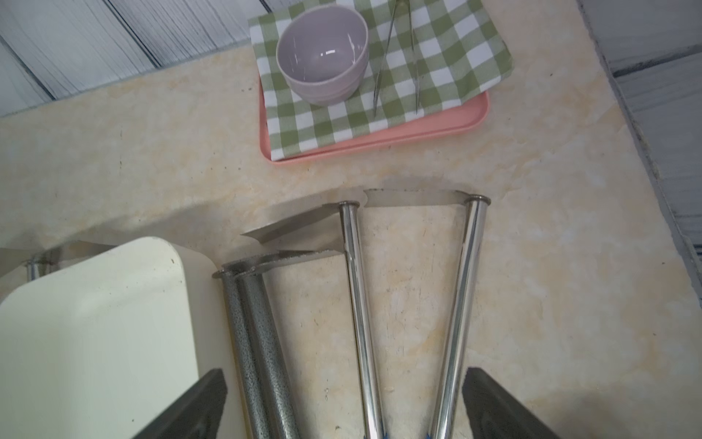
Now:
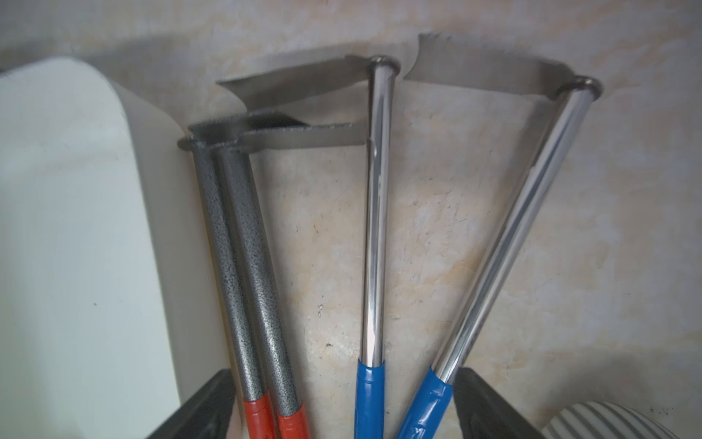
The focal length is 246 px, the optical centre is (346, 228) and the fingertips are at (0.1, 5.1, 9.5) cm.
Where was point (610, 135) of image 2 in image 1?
[512, 222]
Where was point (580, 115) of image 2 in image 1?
[482, 216]
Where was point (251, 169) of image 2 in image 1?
[263, 284]
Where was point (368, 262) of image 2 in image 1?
[357, 342]
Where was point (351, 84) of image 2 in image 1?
[329, 215]
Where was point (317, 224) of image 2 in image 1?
[317, 317]
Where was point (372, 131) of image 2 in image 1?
[346, 245]
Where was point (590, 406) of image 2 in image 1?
out of view
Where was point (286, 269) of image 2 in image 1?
[295, 360]
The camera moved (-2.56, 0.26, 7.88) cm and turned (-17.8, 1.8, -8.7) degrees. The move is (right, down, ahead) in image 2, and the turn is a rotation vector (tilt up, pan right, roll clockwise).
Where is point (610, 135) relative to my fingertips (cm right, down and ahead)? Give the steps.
Match in image 1: (512, 222)
Lens distortion: small
Corrected for the turn = (512, 222) rotated by (17.8, -1.8, 8.7) degrees = (512, 170)
Shift in x = 512 - 610 = -98 px
Pixels from centre = 512 - 346 = 166 px
Depth = (focal length * move right - pixels from centre * move ahead) / shift = (246 * (-2.56) - 166 * 7.88) / (-98) = (-629.76 - 1308.08) / (-98) = -1937.84 / (-98) = 19.8 cm
Right of the camera: about 21.2 cm
Down from the camera: about -7.0 cm
Offset = (right, down, depth) - fingertips = (21.2, -7.0, 19.8) - (0.1, 5.1, 9.5) = (21.1, -12.1, 10.3) cm
Would closing now pinch that exact spot? no
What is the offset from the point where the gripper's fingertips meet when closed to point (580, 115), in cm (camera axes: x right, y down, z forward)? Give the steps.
Match in image 1: (482, 216)
Lens distortion: small
Corrected for the turn = (482, 216) rotated by (17.8, -1.8, 8.7) degrees = (485, 159)
Shift in x = 485 - 580 = -95 px
Pixels from centre = 485 - 346 = 139 px
Depth = (focal length * move right - pixels from centre * move ahead) / shift = (246 * (-2.56) - 139 * 7.88) / (-95) = (-629.76 - 1095.32) / (-95) = -1725.08 / (-95) = 18.2 cm
Right of the camera: about 17.3 cm
Down from the camera: about -7.9 cm
Offset = (right, down, depth) - fingertips = (17.3, -7.9, 18.2) - (0.1, 5.1, 9.5) = (17.2, -13.0, 8.7) cm
Would closing now pinch that exact spot? no
